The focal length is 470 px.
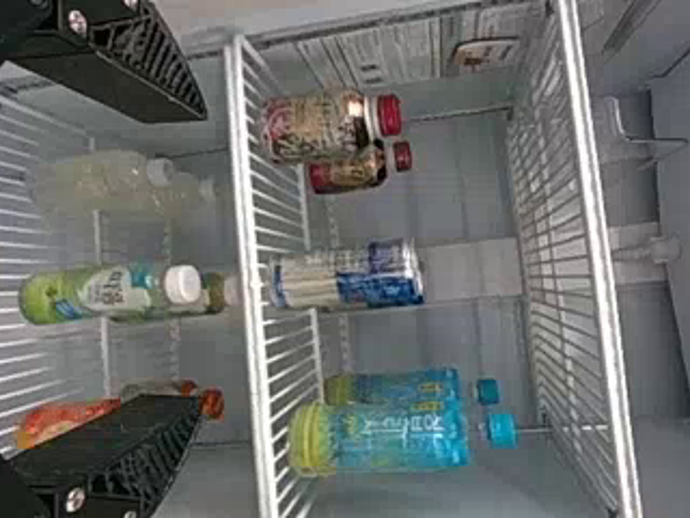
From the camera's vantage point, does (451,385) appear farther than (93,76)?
Yes

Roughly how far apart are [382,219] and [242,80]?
0.37 m

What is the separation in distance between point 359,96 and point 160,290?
0.904ft

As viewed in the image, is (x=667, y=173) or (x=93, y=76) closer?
(x=93, y=76)

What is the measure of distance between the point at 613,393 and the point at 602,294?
7.4cm

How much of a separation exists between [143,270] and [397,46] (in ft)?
1.14

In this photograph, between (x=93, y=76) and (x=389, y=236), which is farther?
(x=389, y=236)

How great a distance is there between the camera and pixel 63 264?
1.930 feet

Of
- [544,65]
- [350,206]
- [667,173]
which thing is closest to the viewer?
[544,65]

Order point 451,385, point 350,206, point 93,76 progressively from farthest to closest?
point 350,206
point 451,385
point 93,76

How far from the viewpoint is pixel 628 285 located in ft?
2.12

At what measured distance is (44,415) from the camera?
0.49m

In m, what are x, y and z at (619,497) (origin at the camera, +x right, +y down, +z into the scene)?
(0.204, 0.177, 0.332)

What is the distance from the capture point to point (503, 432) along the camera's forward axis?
1.339 feet

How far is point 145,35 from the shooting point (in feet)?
0.45

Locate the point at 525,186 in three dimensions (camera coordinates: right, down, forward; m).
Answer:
(0.255, -0.102, 0.645)

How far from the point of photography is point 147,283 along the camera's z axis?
0.49 meters

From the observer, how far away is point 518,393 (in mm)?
680

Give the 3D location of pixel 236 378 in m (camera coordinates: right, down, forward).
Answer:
(-0.174, 0.193, 0.770)

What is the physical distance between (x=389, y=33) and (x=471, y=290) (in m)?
0.38

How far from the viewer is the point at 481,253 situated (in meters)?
0.68

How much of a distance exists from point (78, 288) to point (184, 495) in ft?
0.91

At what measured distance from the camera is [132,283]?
19.16 inches
